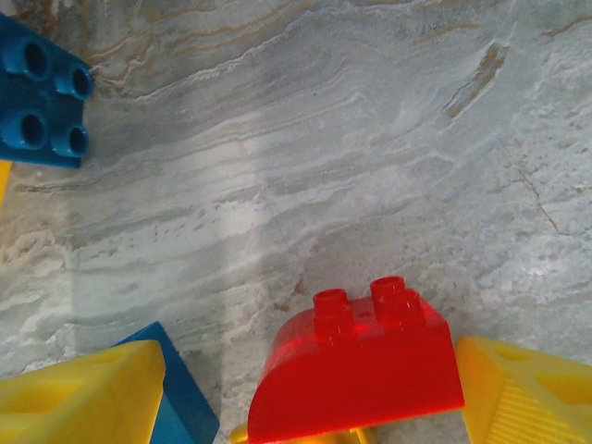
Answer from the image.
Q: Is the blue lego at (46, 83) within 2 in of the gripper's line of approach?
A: No.
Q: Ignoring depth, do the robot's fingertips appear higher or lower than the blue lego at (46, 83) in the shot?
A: In the shot, the robot's fingertips appear lower than the blue lego at (46, 83).
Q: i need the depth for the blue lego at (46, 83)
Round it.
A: Estimated at 4 in.
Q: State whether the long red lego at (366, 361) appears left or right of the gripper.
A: Right, no doubt.
